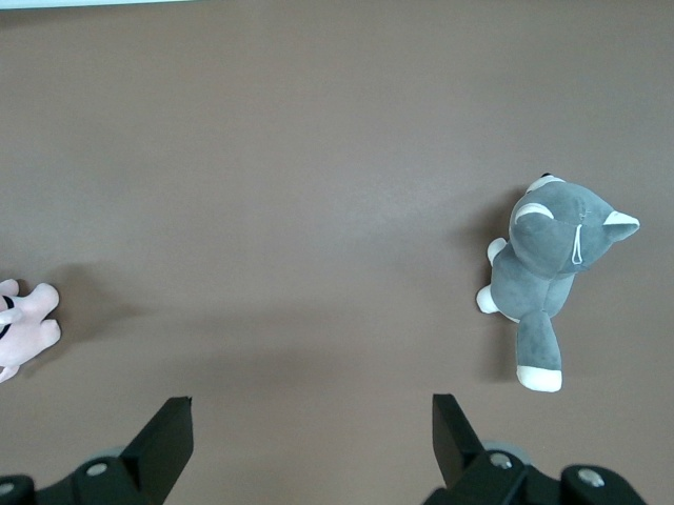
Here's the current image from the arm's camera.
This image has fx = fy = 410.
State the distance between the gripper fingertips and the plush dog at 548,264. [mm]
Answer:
416 mm
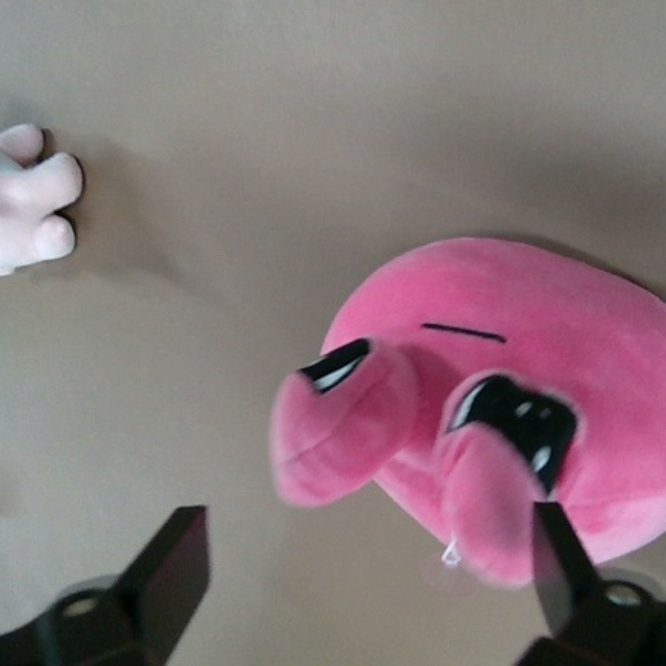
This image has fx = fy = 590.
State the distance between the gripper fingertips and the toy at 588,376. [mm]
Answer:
79 mm
